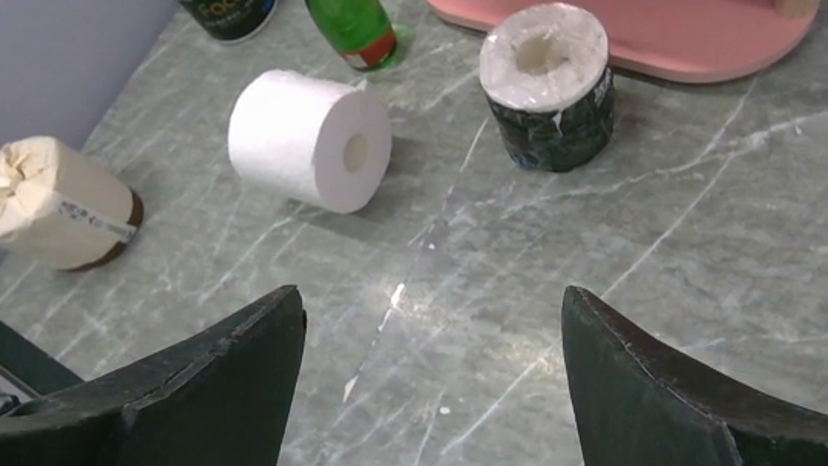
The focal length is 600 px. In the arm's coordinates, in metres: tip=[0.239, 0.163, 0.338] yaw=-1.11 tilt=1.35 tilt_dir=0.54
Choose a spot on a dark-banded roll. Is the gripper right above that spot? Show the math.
Dark-banded roll: at (548, 85)
Where the gripper would land: (599, 449)
Offset right in the image: about 0.000 m
Offset up in the image: about 0.242 m
Image right, in the arm's axes = (cos(yaw), sin(yaw)) = (cos(-1.11), sin(-1.11)) = (0.445, -0.896)
Image up, in the arm's axes = (-sin(yaw), cos(yaw)) = (0.896, 0.445)
Move = offset right * image right + offset up * image up = 0.000 * (0.445, -0.896) + 0.242 * (0.896, 0.445) = (0.217, 0.108) m
Goal = tip + move = (0.239, 0.163) + (0.217, 0.108) = (0.456, 0.271) m
Length of the move = sqrt(0.217^2 + 0.108^2) = 0.242 m
Lined up (within 0.02 m)? 0.242 >= 0.02, so no
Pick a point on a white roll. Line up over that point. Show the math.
White roll: at (310, 141)
Where the gripper would land: (599, 449)
Offset right in the image: about -0.194 m
Offset up in the image: about 0.229 m
Image right, in the arm's axes = (cos(yaw), sin(yaw)) = (cos(-1.11), sin(-1.11)) = (0.445, -0.896)
Image up, in the arm's axes = (-sin(yaw), cos(yaw)) = (0.896, 0.445)
Move = offset right * image right + offset up * image up = -0.194 * (0.445, -0.896) + 0.229 * (0.896, 0.445) = (0.119, 0.276) m
Goal = tip + move = (0.239, 0.163) + (0.119, 0.276) = (0.358, 0.439) m
Length of the move = sqrt(0.119^2 + 0.276^2) = 0.301 m
Lined up before moving (within 0.02 m)? 0.301 >= 0.02, so no
